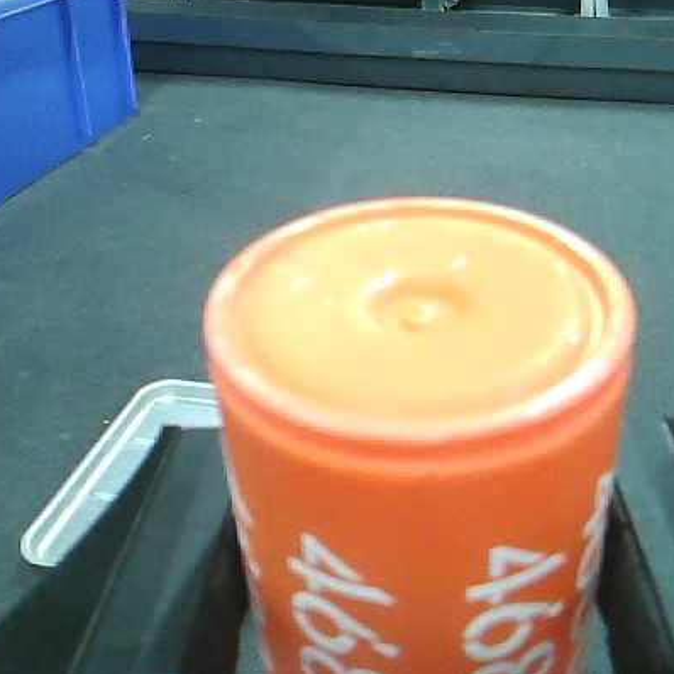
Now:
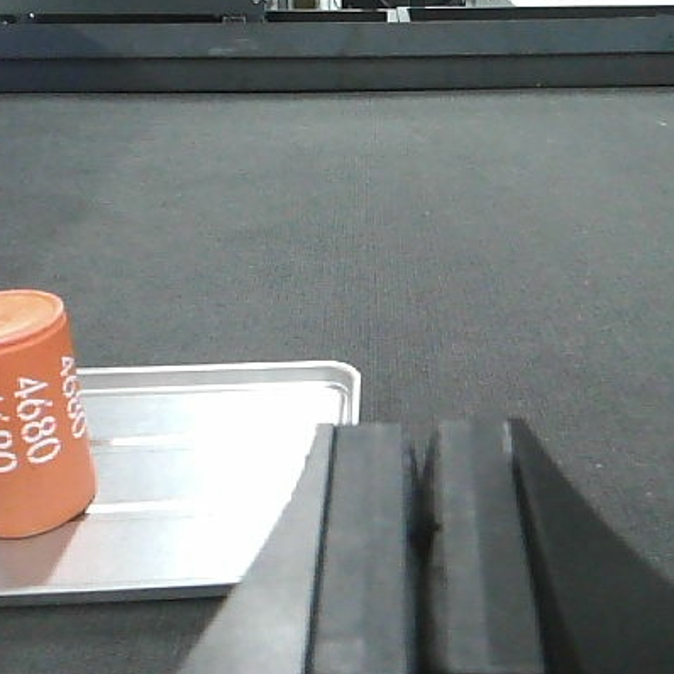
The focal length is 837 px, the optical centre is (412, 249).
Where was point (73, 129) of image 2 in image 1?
[292, 125]
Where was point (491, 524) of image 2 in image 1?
on the gripper
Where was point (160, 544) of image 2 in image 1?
hidden
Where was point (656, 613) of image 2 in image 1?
on the gripper
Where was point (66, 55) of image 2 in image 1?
[288, 46]
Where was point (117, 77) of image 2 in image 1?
[329, 69]
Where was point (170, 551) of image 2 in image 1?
hidden
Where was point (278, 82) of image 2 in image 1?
[473, 84]
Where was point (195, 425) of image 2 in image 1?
hidden
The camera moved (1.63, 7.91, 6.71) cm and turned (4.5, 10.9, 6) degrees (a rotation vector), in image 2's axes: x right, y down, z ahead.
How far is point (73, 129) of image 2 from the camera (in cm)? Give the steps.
Same point in image 1: (292, 125)
Lens distortion: small
Without the rotation = (292, 125) rotated by (-4.5, -10.9, -6) degrees = (115, 210)
Parallax in y = 210 − 129 = 81 px
Pixels from centre = 210 − 249 = -39 px
Depth = (focal length × move down − pixels from centre × move ahead) ÷ parallax = (837 × 7.91 − (-39) × 6.71) ÷ 81 = (6620.67 − (-261.69)) ÷ 81 = 6882.36 ÷ 81 = 85.0 cm
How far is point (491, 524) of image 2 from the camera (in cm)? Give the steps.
Same point in image 1: it moves with the camera, so can't triangulate
Estimated depth ≈ 9.7 cm
